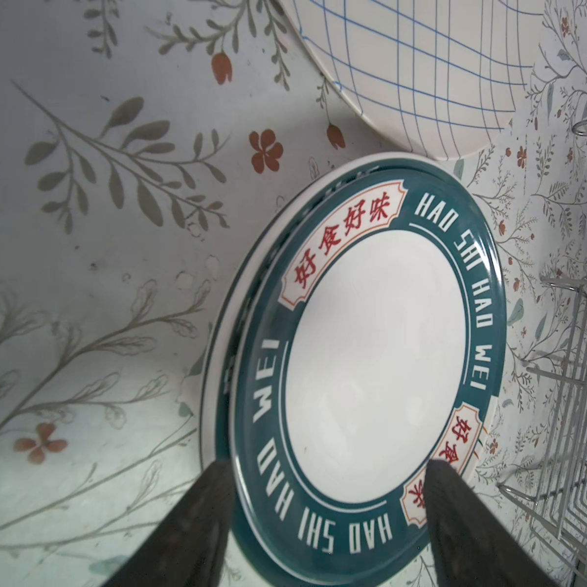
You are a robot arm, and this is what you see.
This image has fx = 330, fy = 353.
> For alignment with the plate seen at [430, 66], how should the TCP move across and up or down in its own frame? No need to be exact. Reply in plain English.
Translate 5cm right and 11cm up.
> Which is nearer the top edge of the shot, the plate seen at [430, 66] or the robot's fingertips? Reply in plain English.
The plate seen at [430, 66] is closer to the top edge than the robot's fingertips.
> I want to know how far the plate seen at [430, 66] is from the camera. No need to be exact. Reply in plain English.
18cm from the camera.
